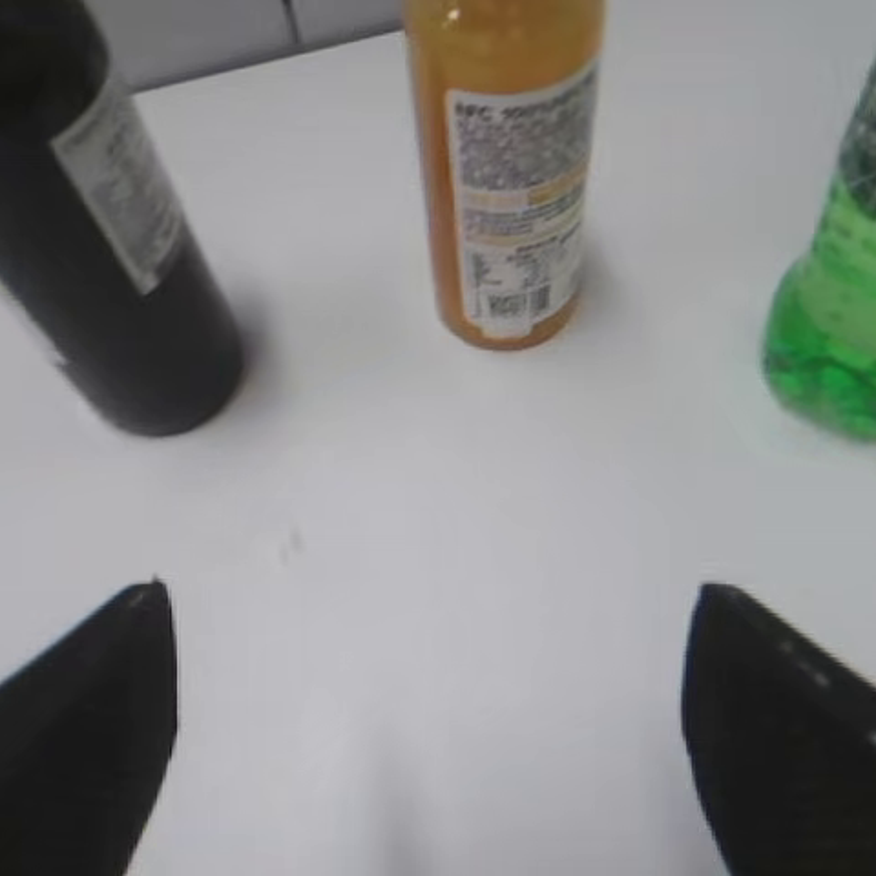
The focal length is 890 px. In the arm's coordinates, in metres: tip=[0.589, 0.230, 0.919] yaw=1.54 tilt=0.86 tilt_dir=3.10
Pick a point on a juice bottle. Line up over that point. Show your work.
Juice bottle: pixel (513, 165)
Where the gripper would land: (407, 789)
Offset right in the image: about 0.023 m
Offset up in the image: about 0.136 m
Image right, in the arm's axes = (cos(yaw), sin(yaw)) = (cos(1.54), sin(1.54)) = (0.031, 1.000)
Image up, in the arm's axes = (-sin(yaw), cos(yaw)) = (-1.000, 0.031)
Move = offset right * image right + offset up * image up = 0.023 * (0.031, 1.000) + 0.136 * (-1.000, 0.031) = (-0.135, 0.027) m
Goal = tip + move = (0.589, 0.230) + (-0.135, 0.027) = (0.454, 0.257) m
Length of the move = sqrt((-0.135)^2 + 0.027^2) = 0.138 m
Lined up already (within 0.02 m)? 0.138 >= 0.02, so no
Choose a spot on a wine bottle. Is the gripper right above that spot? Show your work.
Wine bottle: pixel (42, 219)
Where the gripper would land: (407, 789)
Offset right in the image: about -0.087 m
Offset up in the image: about 0.106 m
Image right, in the arm's axes = (cos(yaw), sin(yaw)) = (cos(1.54), sin(1.54)) = (0.031, 1.000)
Image up, in the arm's axes = (-sin(yaw), cos(yaw)) = (-1.000, 0.031)
Move = offset right * image right + offset up * image up = -0.087 * (0.031, 1.000) + 0.106 * (-1.000, 0.031) = (-0.109, -0.084) m
Goal = tip + move = (0.589, 0.230) + (-0.109, -0.084) = (0.480, 0.146) m
Length of the move = sqrt((-0.109)^2 + (-0.084)^2) = 0.138 m
Lined up (within 0.02 m)? 0.138 >= 0.02, so no
